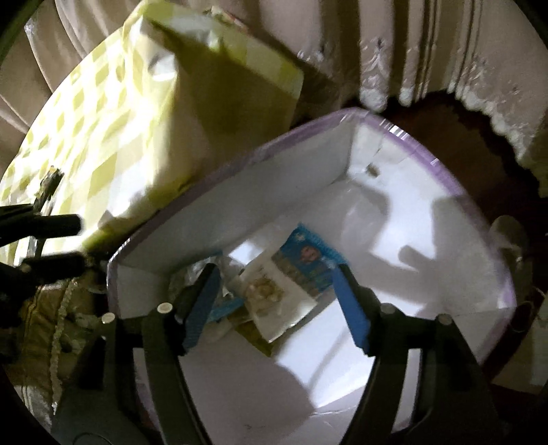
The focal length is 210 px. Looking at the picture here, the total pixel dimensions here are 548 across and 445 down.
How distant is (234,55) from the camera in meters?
0.24

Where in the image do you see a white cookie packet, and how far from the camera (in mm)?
(274,291), 202 mm

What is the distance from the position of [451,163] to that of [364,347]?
1148 millimetres

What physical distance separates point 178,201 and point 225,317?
0.14m

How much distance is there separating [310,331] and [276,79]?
365 mm

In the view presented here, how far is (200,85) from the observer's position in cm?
27.4

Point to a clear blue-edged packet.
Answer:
(230, 269)

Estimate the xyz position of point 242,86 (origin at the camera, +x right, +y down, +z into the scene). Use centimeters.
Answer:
(-5.7, -20.7, 29.4)

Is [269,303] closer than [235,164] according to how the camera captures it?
No

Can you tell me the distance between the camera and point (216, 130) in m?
0.35

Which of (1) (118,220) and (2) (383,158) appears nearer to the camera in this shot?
(1) (118,220)

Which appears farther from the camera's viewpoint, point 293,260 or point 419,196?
point 293,260

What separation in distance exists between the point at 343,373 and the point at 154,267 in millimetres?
250

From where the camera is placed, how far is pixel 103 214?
6.20 inches

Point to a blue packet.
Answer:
[308,258]

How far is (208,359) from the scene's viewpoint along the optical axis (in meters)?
0.20

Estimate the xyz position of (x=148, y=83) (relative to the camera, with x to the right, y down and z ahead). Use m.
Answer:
(-0.149, -0.152, 0.176)

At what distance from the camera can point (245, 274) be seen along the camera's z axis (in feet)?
0.71

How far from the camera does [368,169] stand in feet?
0.76

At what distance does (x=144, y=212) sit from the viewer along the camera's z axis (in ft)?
0.52
